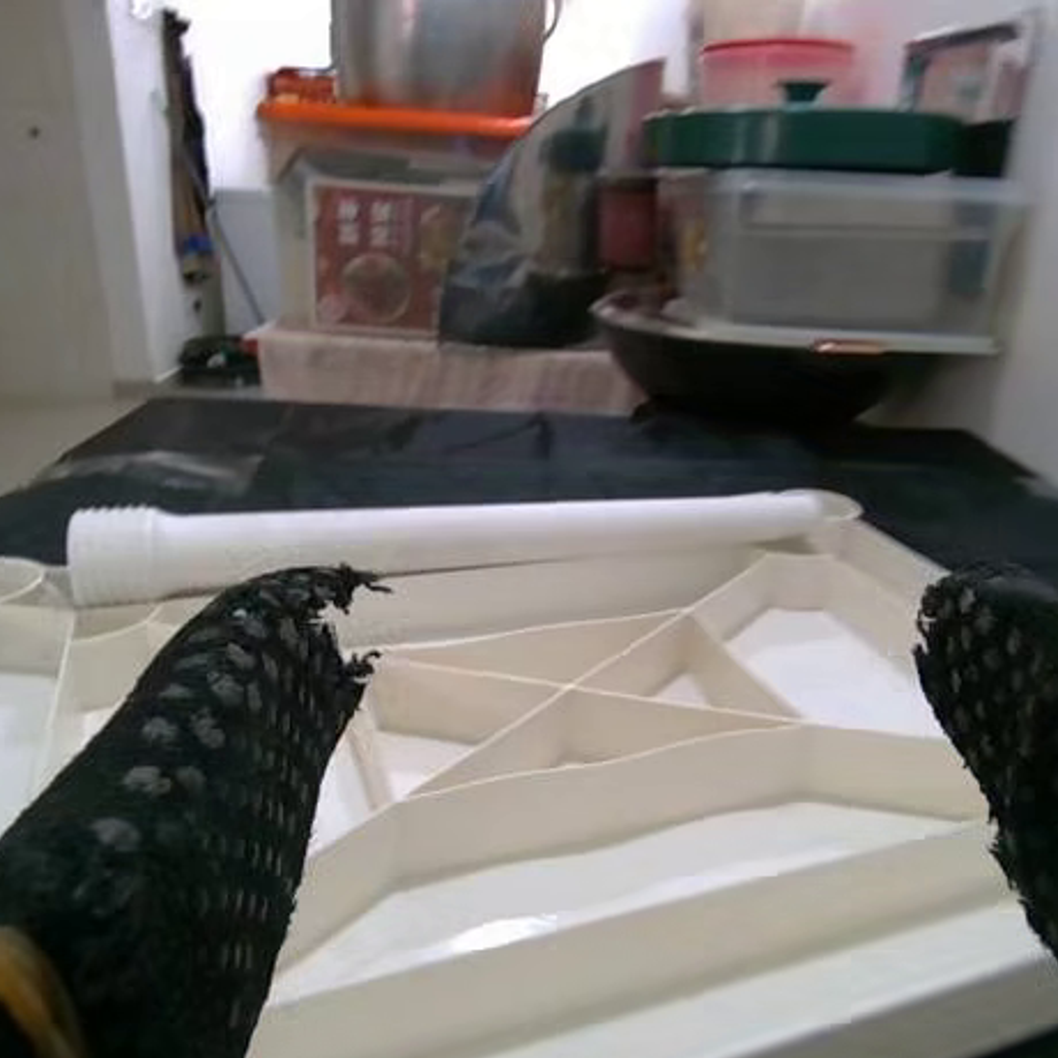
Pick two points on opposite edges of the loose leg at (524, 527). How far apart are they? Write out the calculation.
True size ≈ 42.1 cm
Edge pixels: (66, 561), (855, 504)
Size in the image = √((855 - 66)² + (561 - 504)²) = 791 px
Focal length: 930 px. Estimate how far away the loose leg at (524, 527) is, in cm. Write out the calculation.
Distance = focal length · true size / size in the image = 930 · 42.1 / 791 = 49.5 cm
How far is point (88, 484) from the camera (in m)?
0.658
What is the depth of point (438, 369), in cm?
117.6
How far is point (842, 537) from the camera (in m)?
0.529
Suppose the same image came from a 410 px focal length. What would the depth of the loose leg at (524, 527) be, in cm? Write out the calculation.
Distance = focal length · true size / size in the image = 410 · 42.1 / 791 = 21.8 cm
